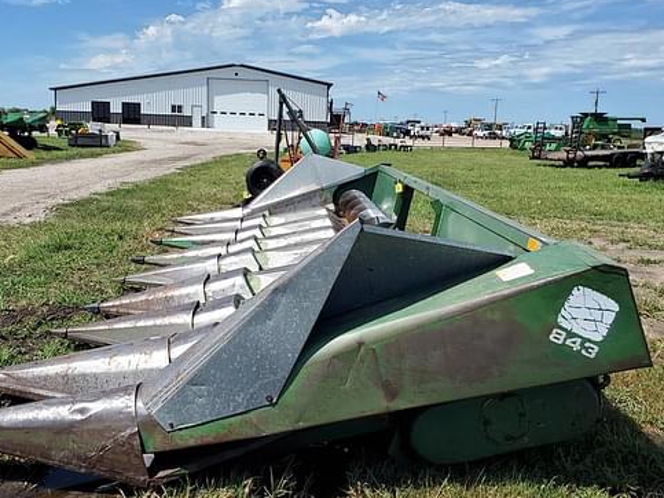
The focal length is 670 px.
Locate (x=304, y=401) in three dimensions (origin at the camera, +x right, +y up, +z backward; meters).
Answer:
(-0.08, -0.46, -2.05)

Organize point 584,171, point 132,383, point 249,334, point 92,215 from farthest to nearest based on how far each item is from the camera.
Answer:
point 584,171
point 92,215
point 132,383
point 249,334

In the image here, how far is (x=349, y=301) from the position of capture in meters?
2.27

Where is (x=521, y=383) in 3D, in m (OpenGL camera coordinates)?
(0.59, -0.42, -2.13)

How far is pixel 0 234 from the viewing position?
725cm

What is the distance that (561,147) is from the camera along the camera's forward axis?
93.2 feet

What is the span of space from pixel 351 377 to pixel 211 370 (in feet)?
1.40

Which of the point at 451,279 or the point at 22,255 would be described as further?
the point at 22,255

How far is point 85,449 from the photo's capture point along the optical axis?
81.9 inches

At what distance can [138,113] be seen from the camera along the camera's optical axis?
58.7 meters

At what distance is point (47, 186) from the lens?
12.7m

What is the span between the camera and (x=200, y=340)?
2341 mm

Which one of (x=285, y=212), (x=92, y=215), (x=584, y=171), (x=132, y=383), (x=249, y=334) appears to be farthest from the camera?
(x=584, y=171)

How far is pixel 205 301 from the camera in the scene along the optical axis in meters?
3.31

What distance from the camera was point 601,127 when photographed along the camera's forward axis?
28.7 metres

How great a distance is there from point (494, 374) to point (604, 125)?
29.5 metres

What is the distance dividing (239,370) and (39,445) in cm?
70

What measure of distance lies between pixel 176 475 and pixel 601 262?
1506 mm

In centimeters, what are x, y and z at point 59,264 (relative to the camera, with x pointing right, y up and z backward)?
(-239, -14, -578)

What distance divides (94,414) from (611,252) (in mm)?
7076

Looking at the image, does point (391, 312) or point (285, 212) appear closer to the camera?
point (391, 312)

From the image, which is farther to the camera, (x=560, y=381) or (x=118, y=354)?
(x=118, y=354)

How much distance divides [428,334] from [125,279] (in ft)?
9.81
